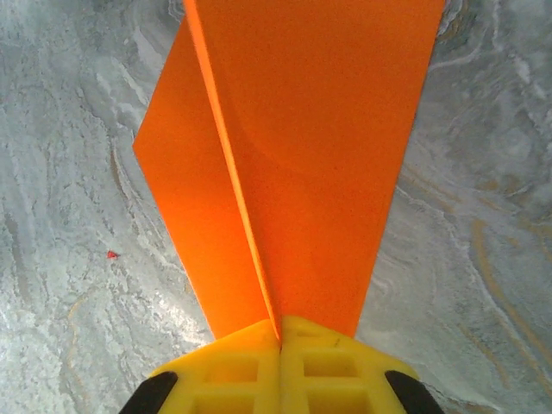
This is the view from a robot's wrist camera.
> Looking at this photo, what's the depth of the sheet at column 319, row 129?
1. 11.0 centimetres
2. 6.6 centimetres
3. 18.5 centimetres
1
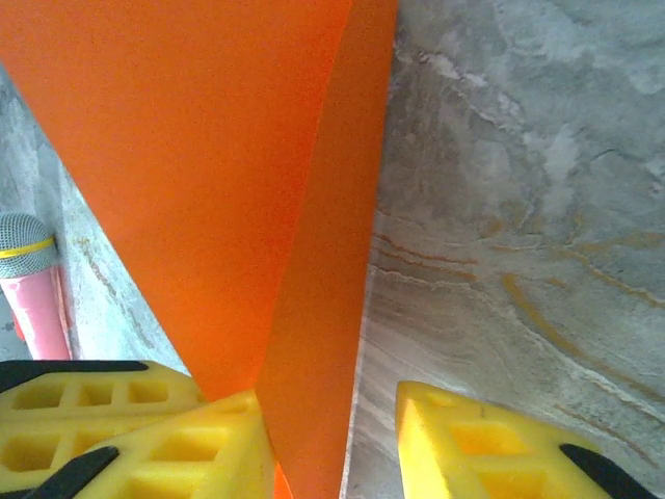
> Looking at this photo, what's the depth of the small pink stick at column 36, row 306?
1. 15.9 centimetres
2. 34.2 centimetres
2
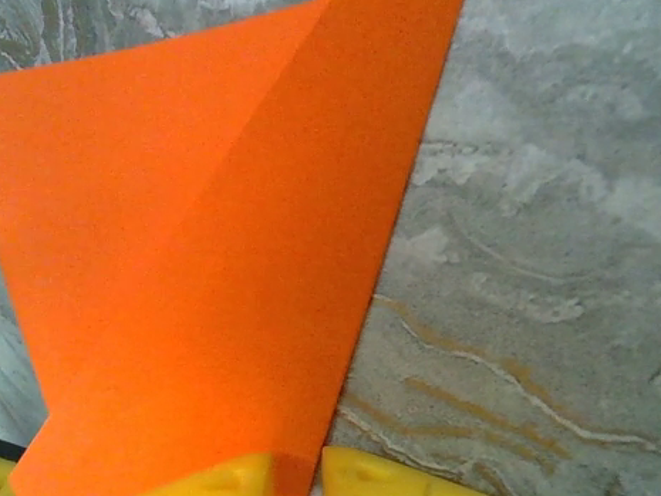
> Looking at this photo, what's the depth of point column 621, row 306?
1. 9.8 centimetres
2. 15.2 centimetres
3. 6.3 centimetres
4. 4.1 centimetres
3
